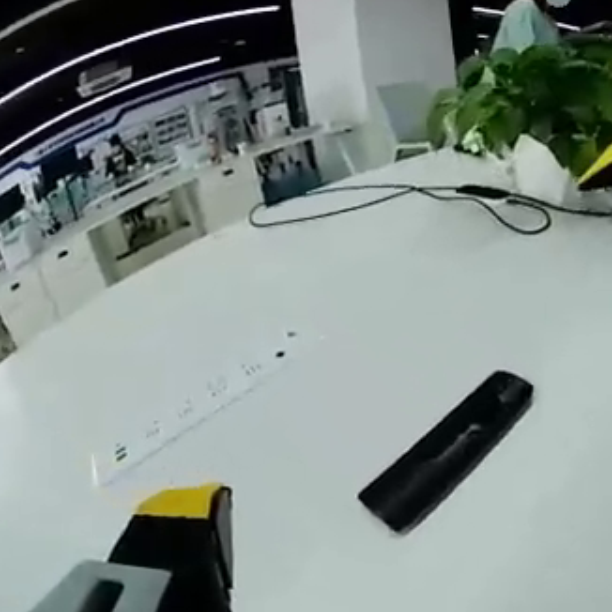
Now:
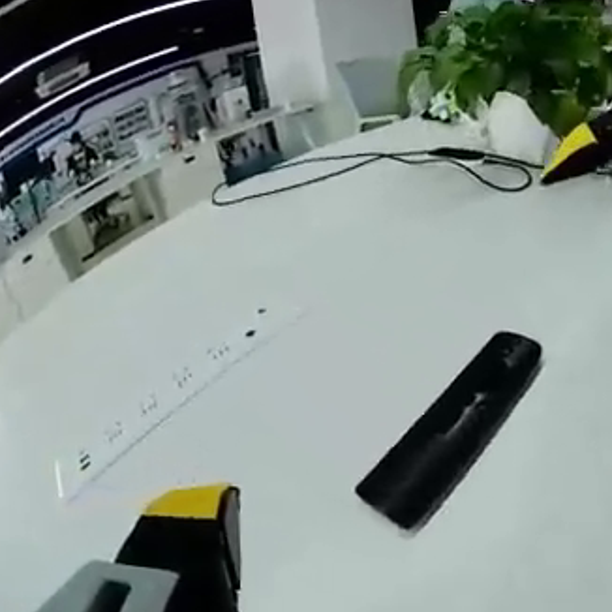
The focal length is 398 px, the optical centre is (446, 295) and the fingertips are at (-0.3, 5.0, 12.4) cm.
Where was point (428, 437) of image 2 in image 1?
[425, 456]
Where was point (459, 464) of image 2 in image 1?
[449, 480]
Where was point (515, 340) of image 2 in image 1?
[509, 379]
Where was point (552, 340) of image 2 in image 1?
[549, 374]
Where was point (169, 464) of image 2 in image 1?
[200, 463]
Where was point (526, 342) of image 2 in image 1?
[519, 382]
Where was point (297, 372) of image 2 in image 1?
[319, 392]
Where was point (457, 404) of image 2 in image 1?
[452, 431]
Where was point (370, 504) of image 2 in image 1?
[370, 509]
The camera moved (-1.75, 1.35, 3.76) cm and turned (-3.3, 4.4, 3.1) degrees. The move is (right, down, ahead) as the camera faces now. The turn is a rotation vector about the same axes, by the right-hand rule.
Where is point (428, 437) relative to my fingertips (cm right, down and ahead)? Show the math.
Match in image 1: (425, 456)
Lens distortion: small
Without the rotation = (425, 456) rotated by (3.3, -4.4, -3.1) degrees = (403, 432)
Disparity in x = 403 − 428 = -25 px
Pixels from centre = 403 − 446 = -43 px
Depth = (focal length × move right − pixels from centre × move ahead) ÷ disparity = (398 × (-1.75) − (-43) × 3.76) ÷ (-25) = (-696.5 − (-161.68)) ÷ (-25) = -534.82 ÷ (-25) = 21.4 cm
Right of the camera ≈ -1.0 cm
Down from the camera ≈ 8.0 cm
From the fingertips = (right, down, depth) − fingertips = (-1.0, 8.0, 21.4) − (-0.3, 5.0, 12.4) = (-0.7, 3.0, 9.0) cm
Between the fingers? no
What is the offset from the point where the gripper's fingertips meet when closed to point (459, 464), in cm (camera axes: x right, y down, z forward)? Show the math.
Match in image 1: (449, 480)
Lens distortion: large, but it has little effect on this depth
Without the rotation = (449, 480) rotated by (3.3, -4.4, -3.1) degrees = (428, 453)
Disparity in x = 428 − 459 = -31 px
Pixels from centre = 428 − 446 = -18 px
Depth = (focal length × move right − pixels from centre × move ahead) ÷ disparity = (398 × (-1.75) − (-18) × 3.76) ÷ (-31) = (-696.5 − (-67.68)) ÷ (-31) = -628.82 ÷ (-31) = 20.3 cm
Right of the camera ≈ 0.7 cm
Down from the camera ≈ 9.2 cm
From the fingertips = (right, down, depth) − fingertips = (0.7, 9.2, 20.3) − (-0.3, 5.0, 12.4) = (1.0, 4.2, 7.9) cm
Between the fingers? no
